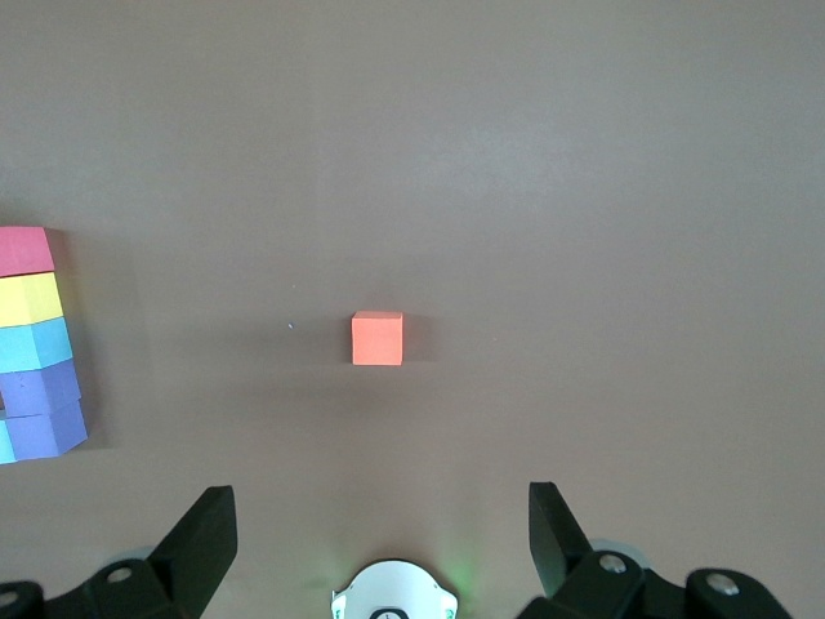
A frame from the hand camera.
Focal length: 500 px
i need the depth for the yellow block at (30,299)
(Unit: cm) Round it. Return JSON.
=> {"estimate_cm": 64}
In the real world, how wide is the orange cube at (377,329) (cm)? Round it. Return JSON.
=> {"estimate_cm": 6}
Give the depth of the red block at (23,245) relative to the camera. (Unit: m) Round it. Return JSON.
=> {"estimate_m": 0.63}
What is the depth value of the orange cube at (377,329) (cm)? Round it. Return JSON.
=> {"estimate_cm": 63}
